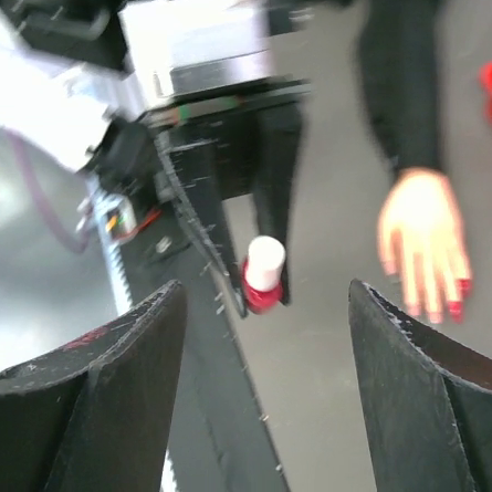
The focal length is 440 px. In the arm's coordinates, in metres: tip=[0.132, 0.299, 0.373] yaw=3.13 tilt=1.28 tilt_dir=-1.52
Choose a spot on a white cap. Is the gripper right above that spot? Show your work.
White cap: at (265, 251)
Going straight down, the gripper lands at: (330, 375)
Offset right in the picture ≈ -0.008 m
Offset up in the picture ≈ 0.027 m
Picture right, in the arm's axes = (cos(yaw), sin(yaw)) = (cos(3.13), sin(3.13)) = (-1.000, 0.012)
Picture up, in the arm's axes = (-sin(yaw), cos(yaw)) = (-0.012, -1.000)
Move = offset right × picture right + offset up × picture up = -0.008 × (-1.000, 0.012) + 0.027 × (-0.012, -1.000) = (0.008, -0.027) m
New position = tip + move = (0.132, 0.299) + (0.008, -0.027) = (0.140, 0.272) m
Distance to move = √(0.008² + (-0.027)²) = 0.028 m
Lined up (within 0.02 m)? 0.028 ≥ 0.02, so no
